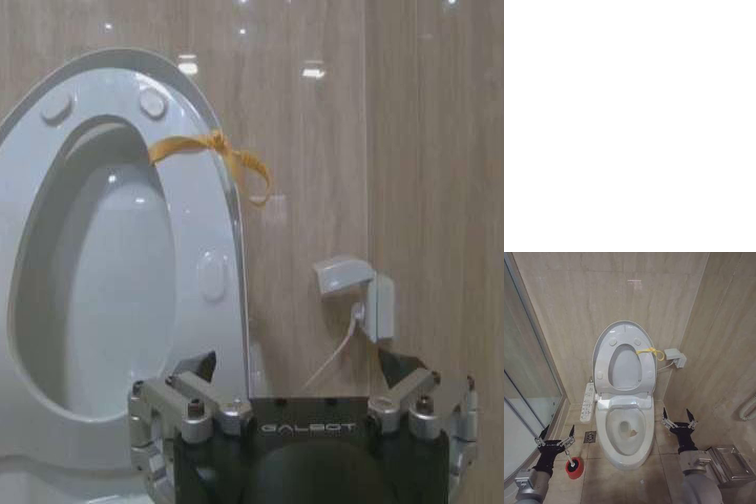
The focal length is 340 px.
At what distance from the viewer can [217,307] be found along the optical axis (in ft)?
1.292

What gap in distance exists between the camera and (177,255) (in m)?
0.424

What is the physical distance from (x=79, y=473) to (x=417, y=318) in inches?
19.35

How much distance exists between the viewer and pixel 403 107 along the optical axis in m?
0.564

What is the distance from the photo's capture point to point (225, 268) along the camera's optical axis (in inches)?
15.92

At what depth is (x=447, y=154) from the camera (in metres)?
0.431

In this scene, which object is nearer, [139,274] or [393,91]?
[139,274]

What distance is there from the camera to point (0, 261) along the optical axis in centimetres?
43.2

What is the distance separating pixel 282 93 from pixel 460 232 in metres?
0.472

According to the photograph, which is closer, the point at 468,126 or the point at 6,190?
the point at 468,126

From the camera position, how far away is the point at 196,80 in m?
0.759

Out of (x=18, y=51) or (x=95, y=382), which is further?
(x=18, y=51)

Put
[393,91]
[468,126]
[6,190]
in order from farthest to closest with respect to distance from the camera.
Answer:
[393,91]
[6,190]
[468,126]

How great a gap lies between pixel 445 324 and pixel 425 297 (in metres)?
0.058

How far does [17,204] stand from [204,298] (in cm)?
26.0

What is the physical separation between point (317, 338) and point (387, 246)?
213mm

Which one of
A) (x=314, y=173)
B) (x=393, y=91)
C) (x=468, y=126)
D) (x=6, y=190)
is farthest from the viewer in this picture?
(x=314, y=173)

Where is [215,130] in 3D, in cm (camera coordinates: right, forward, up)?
(-4.8, 46.5, 12.4)

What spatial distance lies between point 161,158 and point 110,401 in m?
0.256

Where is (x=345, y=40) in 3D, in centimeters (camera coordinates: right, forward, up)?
(21.5, 75.2, 36.3)

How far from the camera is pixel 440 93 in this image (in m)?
0.447

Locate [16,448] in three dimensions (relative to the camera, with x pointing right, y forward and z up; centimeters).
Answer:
(-26.0, 39.7, -16.4)

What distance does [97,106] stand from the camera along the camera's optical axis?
48.0 centimetres
